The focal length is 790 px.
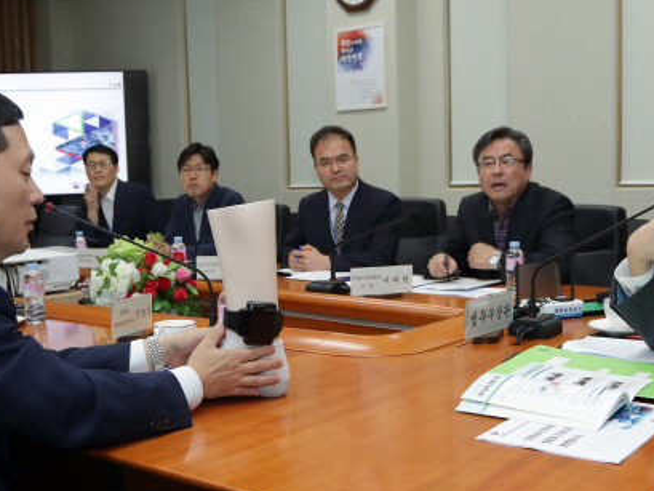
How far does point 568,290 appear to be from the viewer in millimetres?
2837

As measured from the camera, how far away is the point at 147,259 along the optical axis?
2.67m

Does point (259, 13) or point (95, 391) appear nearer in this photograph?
point (95, 391)

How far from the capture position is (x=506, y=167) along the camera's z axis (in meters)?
3.45

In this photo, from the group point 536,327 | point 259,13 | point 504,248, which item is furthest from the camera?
point 259,13

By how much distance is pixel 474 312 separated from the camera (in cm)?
192

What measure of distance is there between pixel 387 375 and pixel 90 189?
408 cm

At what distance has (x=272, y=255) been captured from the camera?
1416 millimetres

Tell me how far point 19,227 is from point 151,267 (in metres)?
1.30

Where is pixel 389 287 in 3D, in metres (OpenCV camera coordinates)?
(0.23, 0.15, 2.84)

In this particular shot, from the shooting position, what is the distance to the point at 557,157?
4.51 meters

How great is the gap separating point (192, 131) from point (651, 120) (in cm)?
380

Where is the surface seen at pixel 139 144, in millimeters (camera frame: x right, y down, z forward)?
(-1584, -851, 6880)

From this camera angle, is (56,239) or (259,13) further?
(259,13)

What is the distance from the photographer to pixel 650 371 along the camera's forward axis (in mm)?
1594

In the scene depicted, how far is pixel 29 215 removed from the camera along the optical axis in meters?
1.41

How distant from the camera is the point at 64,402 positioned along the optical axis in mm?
1158

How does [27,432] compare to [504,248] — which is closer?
[27,432]

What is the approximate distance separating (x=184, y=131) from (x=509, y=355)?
528 cm

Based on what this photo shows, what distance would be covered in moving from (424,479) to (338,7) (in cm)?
455

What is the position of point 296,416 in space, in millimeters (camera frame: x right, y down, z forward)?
(-54, 305, 1403)

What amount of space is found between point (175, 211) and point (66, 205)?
180cm

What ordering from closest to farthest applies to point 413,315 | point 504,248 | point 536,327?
point 536,327 → point 413,315 → point 504,248
